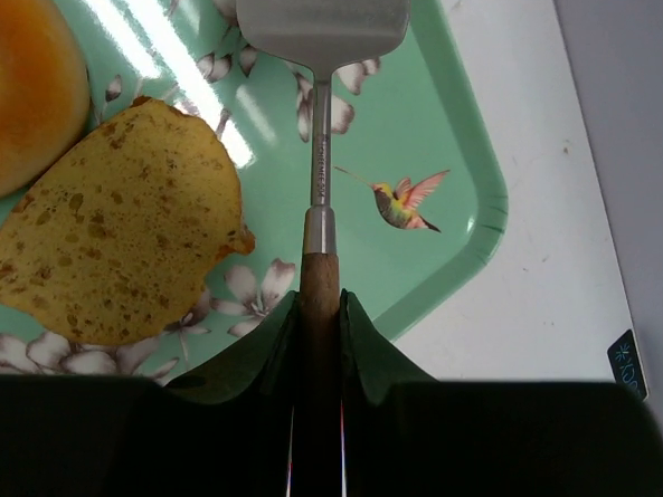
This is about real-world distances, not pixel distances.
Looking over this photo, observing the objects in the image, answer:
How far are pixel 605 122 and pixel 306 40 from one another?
0.250 m

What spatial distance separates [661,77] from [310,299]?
261mm

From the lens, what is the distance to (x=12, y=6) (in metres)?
0.145

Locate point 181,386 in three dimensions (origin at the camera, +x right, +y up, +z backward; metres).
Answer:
(-0.024, -0.022, -0.070)

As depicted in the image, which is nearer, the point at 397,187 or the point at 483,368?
the point at 397,187

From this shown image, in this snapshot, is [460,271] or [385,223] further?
[460,271]

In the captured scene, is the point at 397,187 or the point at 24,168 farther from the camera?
the point at 397,187

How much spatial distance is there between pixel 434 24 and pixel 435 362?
0.728 feet

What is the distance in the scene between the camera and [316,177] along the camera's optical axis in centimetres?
13.2

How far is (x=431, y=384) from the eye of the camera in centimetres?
3.3

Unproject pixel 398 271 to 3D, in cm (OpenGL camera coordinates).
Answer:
(4.3, -1.5, -27.7)

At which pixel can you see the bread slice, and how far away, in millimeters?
[116,228], 185 millimeters

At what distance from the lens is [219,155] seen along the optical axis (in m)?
0.193

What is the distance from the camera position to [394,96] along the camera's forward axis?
242mm

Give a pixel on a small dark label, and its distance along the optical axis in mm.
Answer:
(628, 363), 424 mm

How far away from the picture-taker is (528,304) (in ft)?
1.114

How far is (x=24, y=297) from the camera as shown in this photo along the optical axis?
0.180 m

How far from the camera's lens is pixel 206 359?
0.244m

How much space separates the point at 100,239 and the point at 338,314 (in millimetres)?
118
